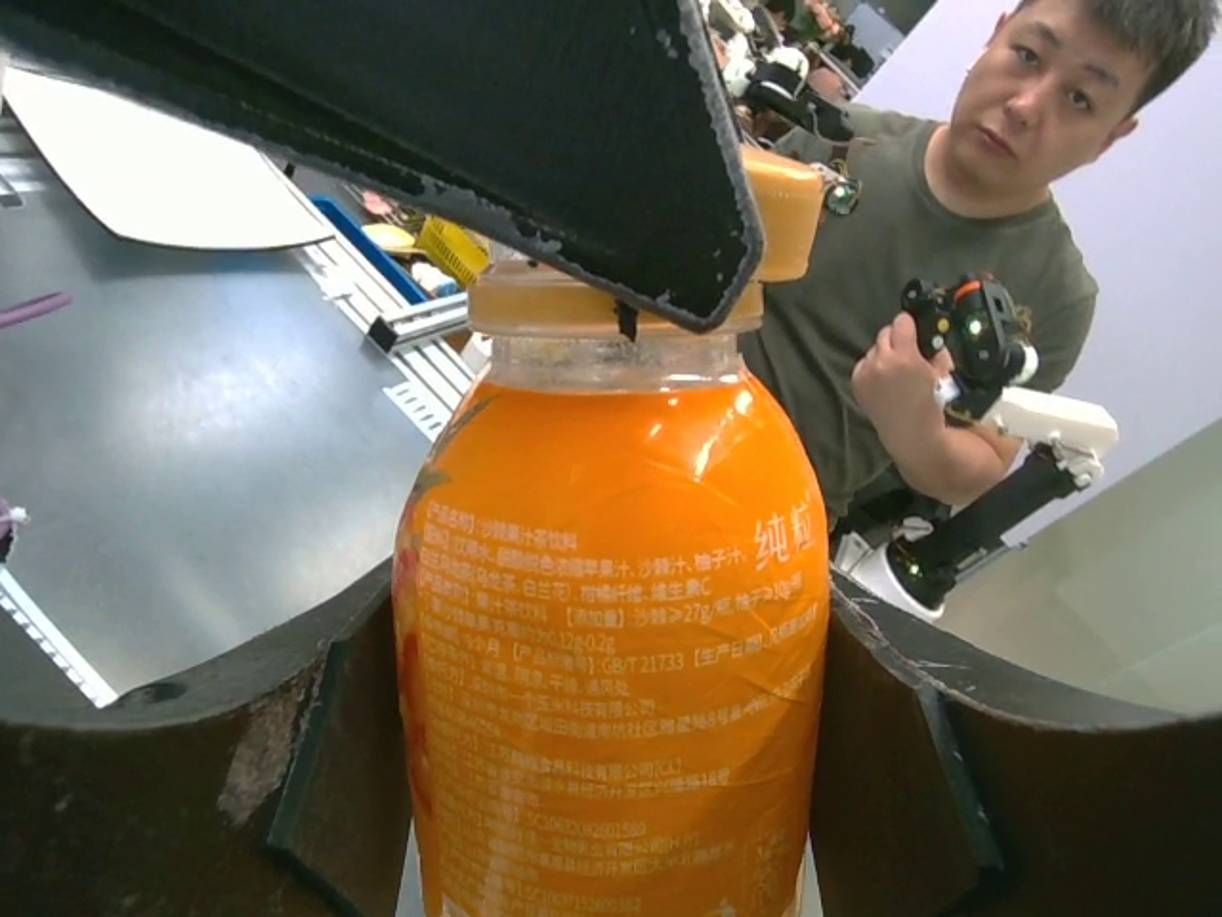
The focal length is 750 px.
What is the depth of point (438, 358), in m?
0.78
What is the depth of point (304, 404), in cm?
62.7
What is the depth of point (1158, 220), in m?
1.23
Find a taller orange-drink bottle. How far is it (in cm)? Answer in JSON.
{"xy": [613, 587], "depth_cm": 8.4}
